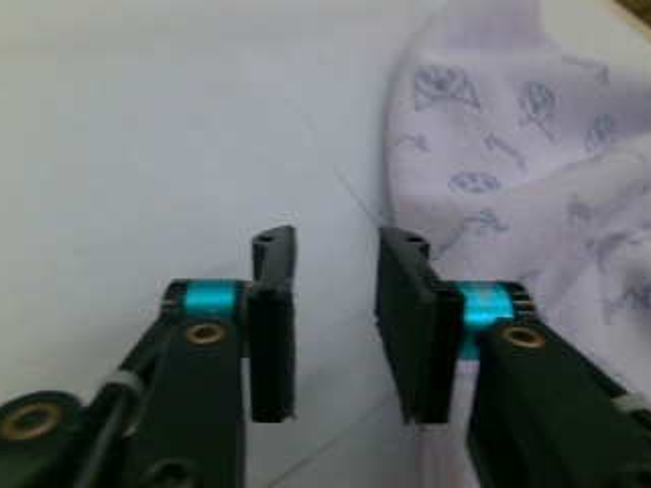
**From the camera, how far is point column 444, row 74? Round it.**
19 cm

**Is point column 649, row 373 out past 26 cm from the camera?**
No

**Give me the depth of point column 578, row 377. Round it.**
6 cm

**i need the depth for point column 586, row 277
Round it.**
15 cm

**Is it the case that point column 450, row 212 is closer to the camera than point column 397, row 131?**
Yes

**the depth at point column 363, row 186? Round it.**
17 cm

